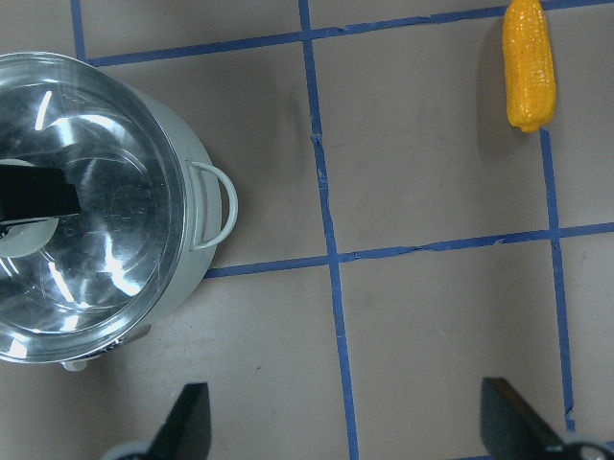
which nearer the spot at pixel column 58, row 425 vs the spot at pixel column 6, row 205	The spot at pixel column 6, row 205.
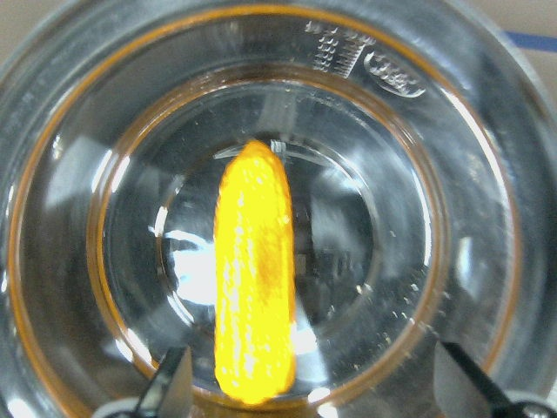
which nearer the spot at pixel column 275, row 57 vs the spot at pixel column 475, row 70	The spot at pixel column 475, row 70.
